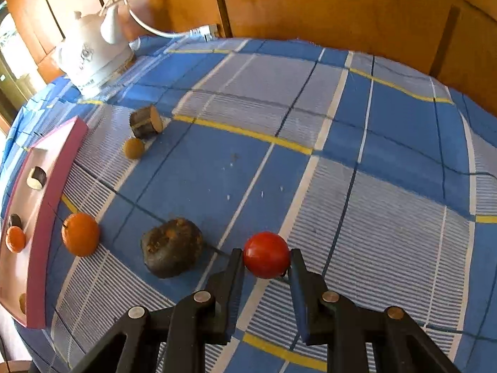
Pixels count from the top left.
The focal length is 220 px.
Compared to the small tan ball at (134,148), is the small red tomato at (267,255) down or up on screen?
Down
Is the small red tomato at (267,255) narrow enough for the fingers, given they open to 0.5 in?
No
Answer up or down. In the frame, which way is the cut dark-skinned chunk at (146,122) from the dark lumpy fruit at (173,247)?
Up
The small tan ball at (134,148) is where the dark lumpy fruit at (173,247) needs to go. Does it have to move closer to the camera or farther from the camera?
Farther
quick one: does the small tan ball at (134,148) move right or left to get to the small red tomato at (267,255)?
Right
